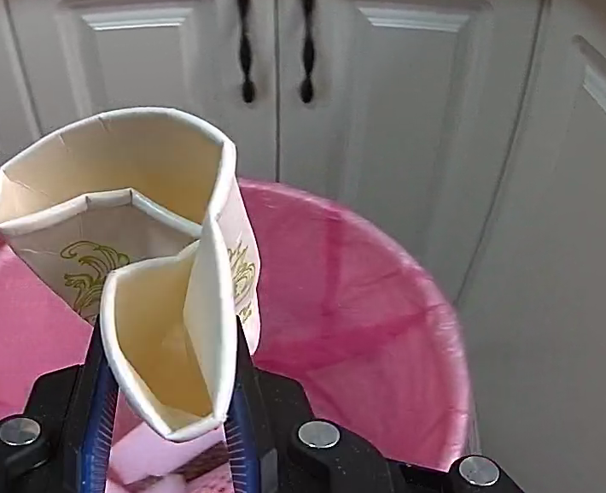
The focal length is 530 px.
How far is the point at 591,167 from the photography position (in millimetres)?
452

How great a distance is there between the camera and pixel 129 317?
0.086 m

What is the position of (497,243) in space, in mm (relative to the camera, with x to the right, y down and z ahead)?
(272, 1, 696)

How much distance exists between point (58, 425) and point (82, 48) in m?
0.540

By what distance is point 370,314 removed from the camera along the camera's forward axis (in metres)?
0.286

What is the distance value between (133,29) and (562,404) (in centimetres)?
59.8

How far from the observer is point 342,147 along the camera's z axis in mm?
623

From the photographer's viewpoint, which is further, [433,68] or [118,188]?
[433,68]

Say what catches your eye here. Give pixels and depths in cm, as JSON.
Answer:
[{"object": "crushed paper cup", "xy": [135, 238], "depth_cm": 10.0}, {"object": "bin", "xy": [381, 298], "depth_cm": 27.3}]

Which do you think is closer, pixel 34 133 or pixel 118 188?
pixel 118 188

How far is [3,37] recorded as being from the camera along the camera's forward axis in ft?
1.608

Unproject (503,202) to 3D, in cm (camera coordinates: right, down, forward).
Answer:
(27.0, -5.3, 66.7)

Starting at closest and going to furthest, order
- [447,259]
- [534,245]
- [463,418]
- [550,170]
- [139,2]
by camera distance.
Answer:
[463,418] → [139,2] → [550,170] → [534,245] → [447,259]

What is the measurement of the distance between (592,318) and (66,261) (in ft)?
1.581

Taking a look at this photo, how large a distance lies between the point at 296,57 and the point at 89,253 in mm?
482

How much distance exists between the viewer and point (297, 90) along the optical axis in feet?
1.853

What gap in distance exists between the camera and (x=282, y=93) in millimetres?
568

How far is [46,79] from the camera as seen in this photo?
536 mm
